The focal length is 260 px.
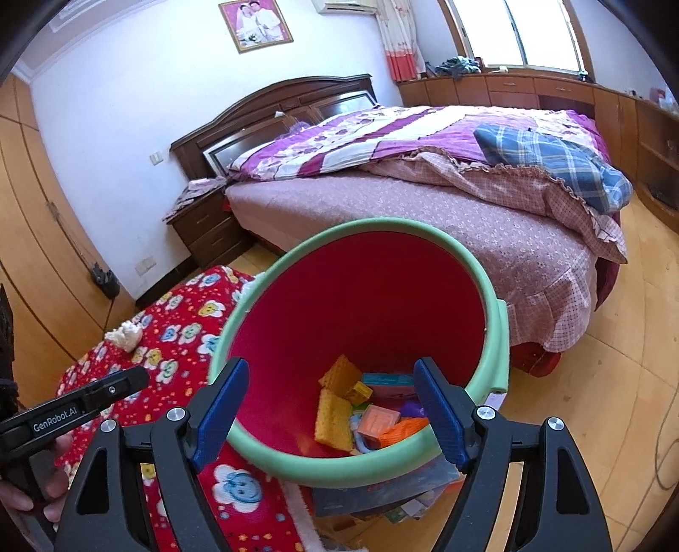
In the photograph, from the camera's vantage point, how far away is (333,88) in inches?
78.39

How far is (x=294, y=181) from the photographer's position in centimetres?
108.1

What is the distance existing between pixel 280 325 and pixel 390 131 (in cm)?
128.7

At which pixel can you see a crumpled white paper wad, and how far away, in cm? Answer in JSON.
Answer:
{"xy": [126, 335], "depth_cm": 29.1}

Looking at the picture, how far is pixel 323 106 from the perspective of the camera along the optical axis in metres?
1.987

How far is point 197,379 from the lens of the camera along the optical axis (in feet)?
0.720

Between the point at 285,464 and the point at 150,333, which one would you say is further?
the point at 150,333

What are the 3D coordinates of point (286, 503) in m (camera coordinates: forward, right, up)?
(0.155, -0.038, -0.169)

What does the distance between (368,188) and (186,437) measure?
76.1 centimetres

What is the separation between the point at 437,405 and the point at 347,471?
6.2 centimetres

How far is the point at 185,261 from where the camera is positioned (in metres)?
1.865

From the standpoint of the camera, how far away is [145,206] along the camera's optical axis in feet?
4.987

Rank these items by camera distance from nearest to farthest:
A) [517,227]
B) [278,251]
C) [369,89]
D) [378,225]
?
1. [378,225]
2. [517,227]
3. [278,251]
4. [369,89]

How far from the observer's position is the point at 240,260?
173.7 cm

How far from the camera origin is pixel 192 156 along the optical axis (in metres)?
1.590

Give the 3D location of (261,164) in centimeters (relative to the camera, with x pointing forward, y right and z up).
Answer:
(141.5, -44.0, 75.9)

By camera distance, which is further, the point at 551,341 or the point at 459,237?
the point at 459,237

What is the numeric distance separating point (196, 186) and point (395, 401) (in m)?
1.815
